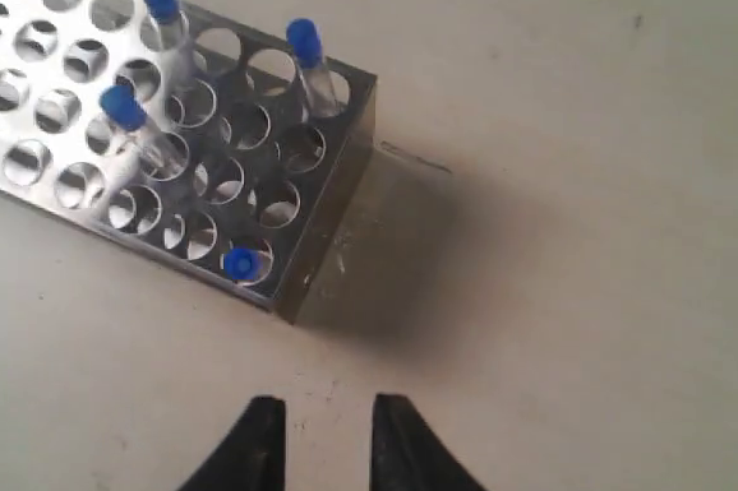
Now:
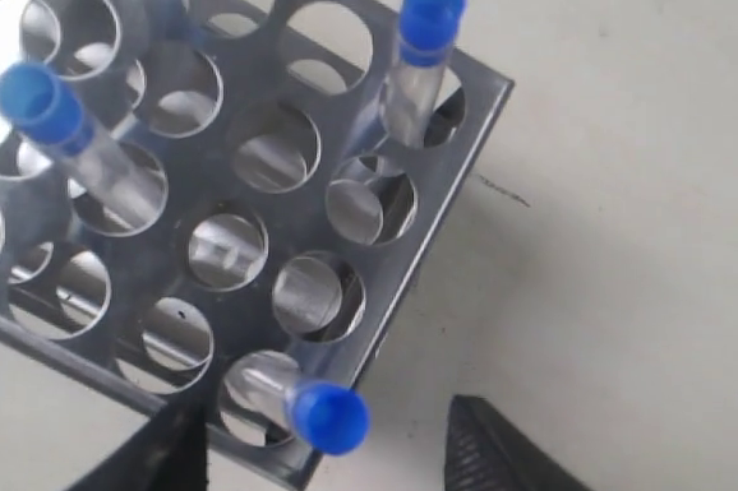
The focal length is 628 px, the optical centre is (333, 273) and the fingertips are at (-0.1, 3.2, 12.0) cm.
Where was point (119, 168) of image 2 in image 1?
[163, 144]
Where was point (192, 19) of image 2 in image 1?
[204, 73]
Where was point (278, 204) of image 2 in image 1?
[248, 156]
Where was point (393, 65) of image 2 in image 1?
[302, 74]
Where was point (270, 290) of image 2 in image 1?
[245, 200]
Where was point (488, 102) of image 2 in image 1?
[364, 90]
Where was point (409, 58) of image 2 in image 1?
[298, 62]
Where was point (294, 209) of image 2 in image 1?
[257, 157]
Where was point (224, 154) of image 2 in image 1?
[217, 132]
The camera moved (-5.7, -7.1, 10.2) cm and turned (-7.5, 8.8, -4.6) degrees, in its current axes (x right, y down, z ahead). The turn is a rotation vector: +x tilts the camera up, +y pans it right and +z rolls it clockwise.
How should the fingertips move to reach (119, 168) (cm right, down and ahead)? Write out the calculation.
In image 1: (163, 144)
Lens distortion: small
Without the rotation = (163, 144) rotated by (7.5, -8.8, 4.6) degrees = (61, 26)
Disparity in y = 26 − 168 = -142 px
Pixels from centre = 26 − 273 = -247 px
Depth = (focal length × move down − pixels from centre × move ahead) / disparity = (628 × (-7.1) − (-247) × 10.2) / (-142) = (-4458.8 − (-2519.4)) / (-142) = -1939.4 / (-142) = 13.7 cm
Right of the camera = (x − centre x) × depth / focal length = (119 − 333) × 13.7 / 628 = -4.7 cm
Down from the camera = (y − centre y) × depth / focal length = (168 − 273) × 13.7 / 628 = -2.3 cm
Offset = (right, down, depth) − fingertips = (-4.7, -2.3, 13.7) − (-0.1, 3.2, 12.0) = (-4.6, -5.5, 1.7) cm
Between the fingers? no
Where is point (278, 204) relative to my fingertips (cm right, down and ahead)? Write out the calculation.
In image 1: (248, 156)
Lens distortion: small
Without the rotation = (248, 156) rotated by (7.5, -8.8, 4.6) degrees = (156, 52)
Disparity in y = 52 − 204 = -152 px
Pixels from centre = 52 − 273 = -221 px
Depth = (focal length × move down − pixels from centre × move ahead) / disparity = (628 × (-7.1) − (-221) × 10.2) / (-152) = (-4458.8 − (-2254.2)) / (-152) = -2204.6 / (-152) = 14.5 cm
Right of the camera = (x − centre x) × depth / focal length = (278 − 333) × 14.5 / 628 = -1.3 cm
Down from the camera = (y − centre y) × depth / focal length = (204 − 273) × 14.5 / 628 = -1.6 cm
Offset = (right, down, depth) − fingertips = (-1.3, -1.6, 14.5) − (-0.1, 3.2, 12.0) = (-1.2, -4.8, 2.5) cm
Between the fingers? no
